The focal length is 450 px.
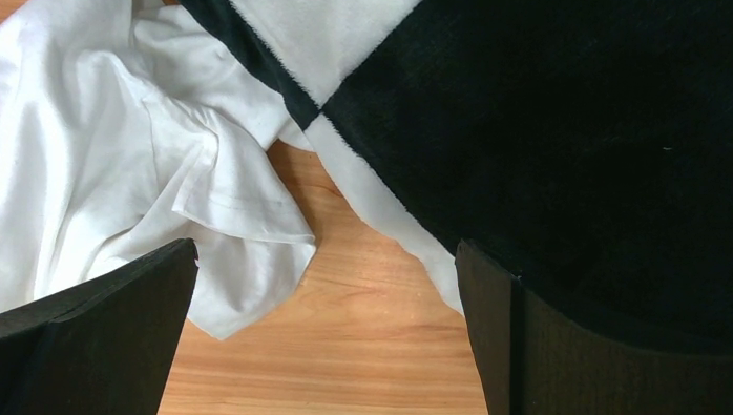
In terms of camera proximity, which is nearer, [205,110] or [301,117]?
[301,117]

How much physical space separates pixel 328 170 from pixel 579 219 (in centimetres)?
12.2

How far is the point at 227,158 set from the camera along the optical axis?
24.6cm

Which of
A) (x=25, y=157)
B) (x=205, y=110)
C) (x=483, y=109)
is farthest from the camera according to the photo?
(x=205, y=110)

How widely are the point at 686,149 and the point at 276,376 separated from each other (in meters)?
0.27

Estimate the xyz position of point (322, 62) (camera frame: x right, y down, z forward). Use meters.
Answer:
(-0.016, -0.053, 0.163)

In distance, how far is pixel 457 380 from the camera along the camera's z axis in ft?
1.05

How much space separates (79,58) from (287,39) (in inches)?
4.47

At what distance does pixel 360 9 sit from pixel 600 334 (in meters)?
0.10

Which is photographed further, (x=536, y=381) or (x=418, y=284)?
(x=418, y=284)

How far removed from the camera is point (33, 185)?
0.21 metres

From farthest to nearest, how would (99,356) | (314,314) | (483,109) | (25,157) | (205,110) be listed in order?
(314,314)
(205,110)
(25,157)
(483,109)
(99,356)

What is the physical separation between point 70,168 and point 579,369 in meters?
0.23

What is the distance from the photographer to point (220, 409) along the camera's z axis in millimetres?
305

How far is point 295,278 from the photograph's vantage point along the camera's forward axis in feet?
0.95

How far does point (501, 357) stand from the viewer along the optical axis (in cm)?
11.3

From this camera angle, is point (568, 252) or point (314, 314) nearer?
point (568, 252)

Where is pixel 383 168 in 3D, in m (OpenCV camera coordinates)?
(0.007, -0.016, 0.185)

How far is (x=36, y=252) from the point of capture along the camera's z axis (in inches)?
8.93

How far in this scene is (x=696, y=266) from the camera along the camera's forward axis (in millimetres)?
132

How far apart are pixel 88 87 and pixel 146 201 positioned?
65mm

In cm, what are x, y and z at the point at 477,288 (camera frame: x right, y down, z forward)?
(3.1, 2.3, 13.1)

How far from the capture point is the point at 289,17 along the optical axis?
15.7 centimetres
